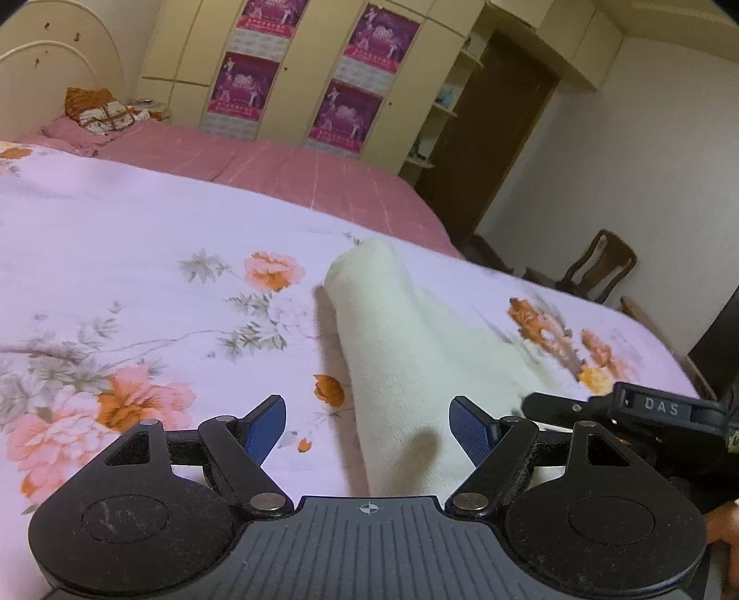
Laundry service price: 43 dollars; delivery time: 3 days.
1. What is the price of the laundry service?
43 dollars
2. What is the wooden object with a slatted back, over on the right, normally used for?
It is normally used for sitting on.
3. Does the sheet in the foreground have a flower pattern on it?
Yes, it does.
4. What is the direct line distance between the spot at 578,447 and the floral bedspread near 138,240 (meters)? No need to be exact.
About 0.32 m, straight-line.
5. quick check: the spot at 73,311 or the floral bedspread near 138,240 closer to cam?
It looks like the spot at 73,311 is nearer.
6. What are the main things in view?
A floral sheet, a folded pale cloth, a black gripper, a pink-covered bed, cupboards, posters, a door and a wooden chair.
